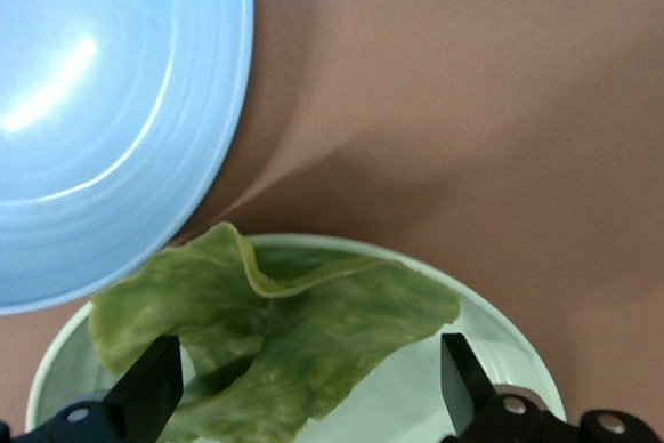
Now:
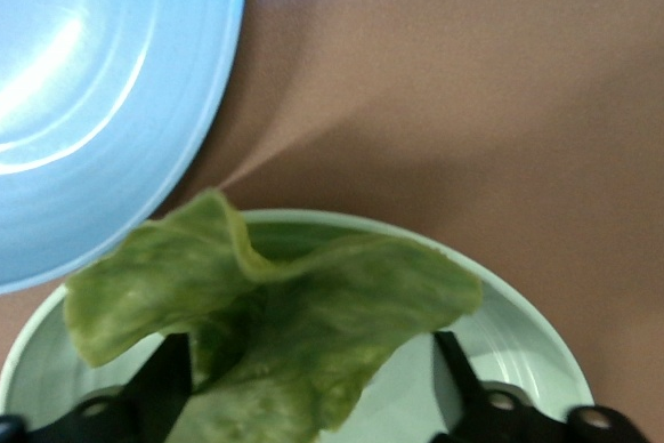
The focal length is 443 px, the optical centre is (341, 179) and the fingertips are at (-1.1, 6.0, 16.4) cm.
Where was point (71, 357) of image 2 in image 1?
[94, 365]
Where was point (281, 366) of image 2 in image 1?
[283, 371]
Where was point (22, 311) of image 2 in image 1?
[54, 324]
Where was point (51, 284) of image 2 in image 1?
[80, 301]
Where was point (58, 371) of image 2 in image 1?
[82, 376]
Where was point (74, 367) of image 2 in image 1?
[96, 372]
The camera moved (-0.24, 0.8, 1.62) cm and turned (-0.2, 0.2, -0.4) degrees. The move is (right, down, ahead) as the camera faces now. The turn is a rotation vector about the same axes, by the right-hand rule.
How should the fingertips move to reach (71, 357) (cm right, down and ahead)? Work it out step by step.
Same point in image 1: (94, 365)
Lens distortion: small
Corrected for the turn = (94, 365) rotated by (0.2, -0.2, 0.4) degrees = (91, 362)
Parallax in x = 91 - 71 = 20 px
Pixels from centre = 91 - 341 = -250 px
Depth = (focal length * move right - pixels from centre * move ahead) / parallax = (443 * (-0.24) - (-250) * 1.62) / 20 = (-106.32 - (-405)) / 20 = 298.68 / 20 = 14.9 cm
Right of the camera ≈ -9.2 cm
Down from the camera ≈ 6.1 cm
Offset = (right, down, depth) - fingertips = (-9.2, 6.1, 14.9) - (-1.1, 6.0, 16.4) = (-8.1, 0.1, -1.5) cm
Between the fingers? no
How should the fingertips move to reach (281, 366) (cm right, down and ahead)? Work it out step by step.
Same point in image 1: (283, 371)
Lens distortion: small
Corrected for the turn = (283, 371) rotated by (0.2, -0.2, 0.4) degrees = (280, 369)
Parallax in y = 369 - 366 = 3 px, too small to triangulate
Estimated depth ≈ 13.0 cm
Right of the camera = (x - centre x) * depth / focal length = (281 - 341) * 13.0 / 443 = -1.8 cm
Down from the camera = (y - centre y) * depth / focal length = (366 - 179) * 13.0 / 443 = 5.5 cm
Offset = (right, down, depth) - fingertips = (-1.8, 5.5, 13.0) - (-1.1, 6.0, 16.4) = (-0.7, -0.5, -3.4) cm
Between the fingers? maybe
